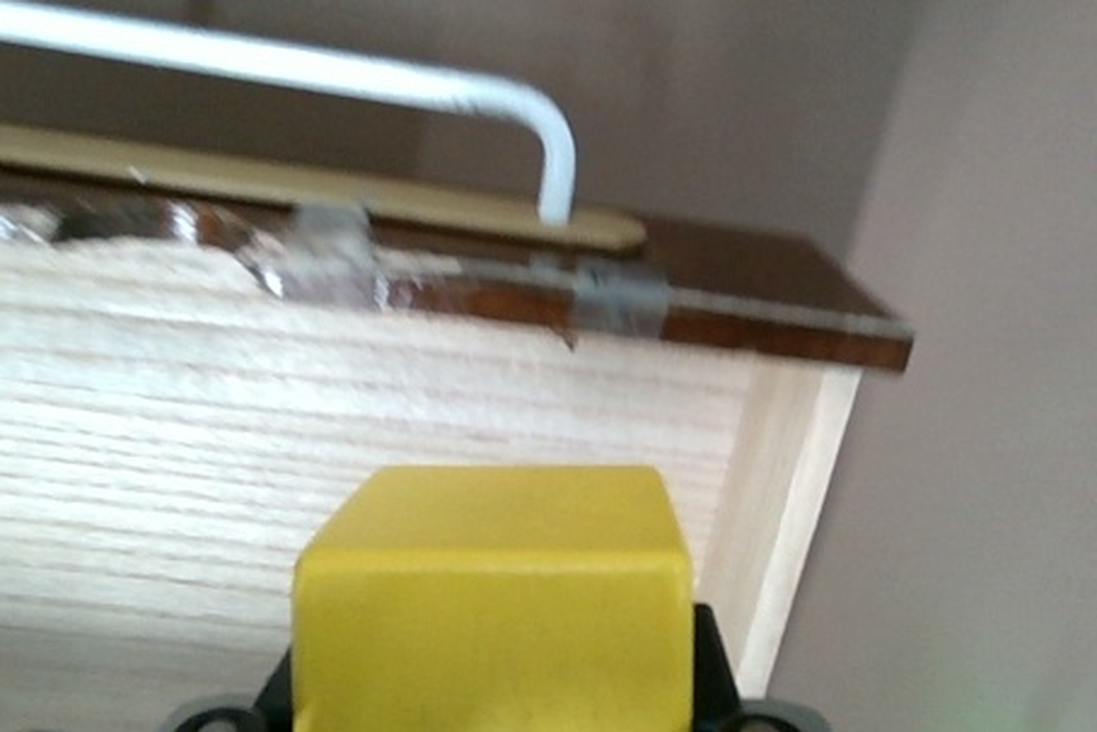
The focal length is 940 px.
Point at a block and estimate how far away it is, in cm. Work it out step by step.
Position in the image: (491, 646)
Edge pixels: (293, 677), (689, 677)
Size in pixels = 689 - 293 = 396 px
True size ≈ 5.1 cm
Depth = focal length × true size / size in pixels = 940 × 5.1 / 396 = 12.1 cm
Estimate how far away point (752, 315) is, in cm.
20.5
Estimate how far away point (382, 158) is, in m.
0.360
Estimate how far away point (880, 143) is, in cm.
37.1
